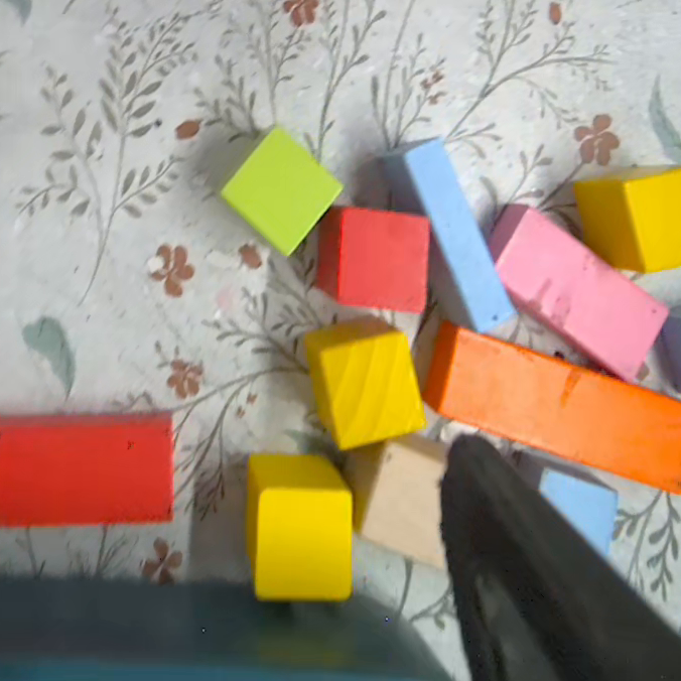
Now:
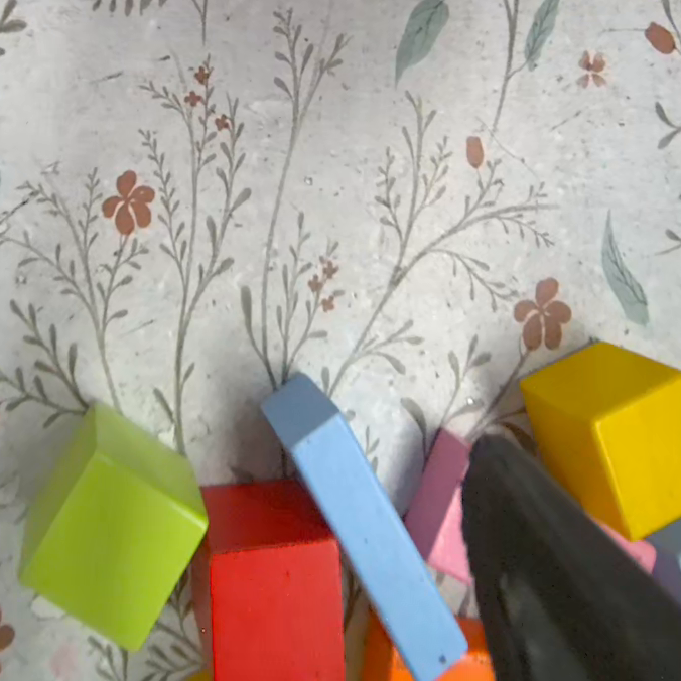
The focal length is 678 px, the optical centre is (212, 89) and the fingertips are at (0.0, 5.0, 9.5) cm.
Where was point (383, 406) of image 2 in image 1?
[467, 179]
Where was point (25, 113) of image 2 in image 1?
out of view
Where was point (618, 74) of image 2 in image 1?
out of view
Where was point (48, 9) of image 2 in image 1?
out of view
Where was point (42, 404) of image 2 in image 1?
[229, 126]
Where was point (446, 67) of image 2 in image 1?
out of view
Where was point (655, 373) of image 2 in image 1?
[678, 168]
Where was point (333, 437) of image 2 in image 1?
[432, 162]
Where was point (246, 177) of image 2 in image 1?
[383, 3]
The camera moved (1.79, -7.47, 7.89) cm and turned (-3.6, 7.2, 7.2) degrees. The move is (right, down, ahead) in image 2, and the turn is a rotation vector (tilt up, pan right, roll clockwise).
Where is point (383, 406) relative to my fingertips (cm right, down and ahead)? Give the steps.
Match in image 1: (467, 179)
Lens distortion: small
Without the rotation = (467, 179) rotated by (3.6, -7.2, -7.2) degrees = (379, 107)
Disparity in y = 107 - 406 = -299 px
Pixels from centre = 107 - 89 = 18 px
Depth = (focal length · move down - pixels from centre · move ahead) / disparity = (678 · (-7.47) - 18 · 7.89) / (-299) = (-5064.66 - 142.02) / (-299) = -5206.68 / (-299) = 17.4 cm
Right of the camera ≈ 4.4 cm
Down from the camera ≈ 7.7 cm
From the fingertips = (right, down, depth) - fingertips = (4.4, 7.7, 17.4) - (0.0, 5.0, 9.5) = (4.4, 2.7, 7.9) cm
Is that point where the fingertips would close? no
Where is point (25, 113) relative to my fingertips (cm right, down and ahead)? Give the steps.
Match in image 1: out of view, so can't triangulate
Depth by eye ≈ 17.0 cm
Right of the camera = (x - centre x) · depth / focal length = (25 - 212) · 17.0 / 678 = -4.7 cm
Down from the camera = (y - centre y) · depth / focal length = (113 - 89) · 17.0 / 678 = 0.6 cm
From the fingertips = (right, down, depth) - fingertips = (-4.7, 0.6, 17.0) - (0.0, 5.0, 9.5) = (-4.7, -4.4, 7.5) cm
Is that point where the fingertips would close? no
